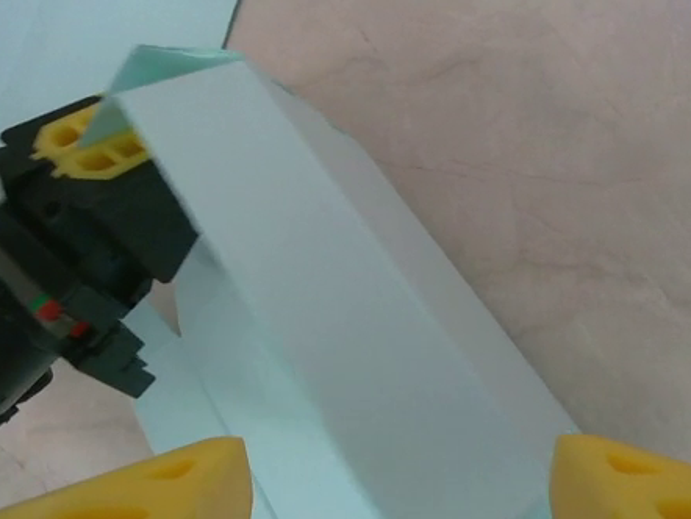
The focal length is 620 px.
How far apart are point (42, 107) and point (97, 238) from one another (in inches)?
10.50

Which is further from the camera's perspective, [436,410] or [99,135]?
[99,135]

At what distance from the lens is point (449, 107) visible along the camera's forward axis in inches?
12.14

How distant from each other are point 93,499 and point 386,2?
32.1 cm

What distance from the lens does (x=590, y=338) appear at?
0.256m

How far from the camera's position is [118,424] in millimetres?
341

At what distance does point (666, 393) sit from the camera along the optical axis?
9.43 inches

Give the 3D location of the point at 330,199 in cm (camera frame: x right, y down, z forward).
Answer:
(-0.4, -1.6, 16.7)

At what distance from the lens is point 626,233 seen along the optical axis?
0.853 feet

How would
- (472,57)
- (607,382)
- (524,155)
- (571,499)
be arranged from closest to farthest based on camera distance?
(571,499) → (607,382) → (524,155) → (472,57)

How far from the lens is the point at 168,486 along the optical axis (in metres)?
0.077

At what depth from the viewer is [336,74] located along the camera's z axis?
341 mm

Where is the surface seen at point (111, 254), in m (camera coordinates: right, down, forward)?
(-0.080, -0.002, 0.217)

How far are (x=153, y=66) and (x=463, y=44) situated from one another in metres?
0.174

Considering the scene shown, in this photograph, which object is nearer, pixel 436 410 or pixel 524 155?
pixel 436 410

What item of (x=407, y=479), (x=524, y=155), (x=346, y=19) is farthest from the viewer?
(x=346, y=19)

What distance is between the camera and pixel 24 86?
43.9 cm

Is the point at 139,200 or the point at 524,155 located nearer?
the point at 139,200

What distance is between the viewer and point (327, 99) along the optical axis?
34.0 cm

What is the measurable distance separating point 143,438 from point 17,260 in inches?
6.67

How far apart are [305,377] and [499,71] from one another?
0.719 ft

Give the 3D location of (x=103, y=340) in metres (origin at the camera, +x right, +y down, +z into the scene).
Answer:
(-0.077, 0.026, 0.204)

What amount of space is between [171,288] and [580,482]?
296 millimetres
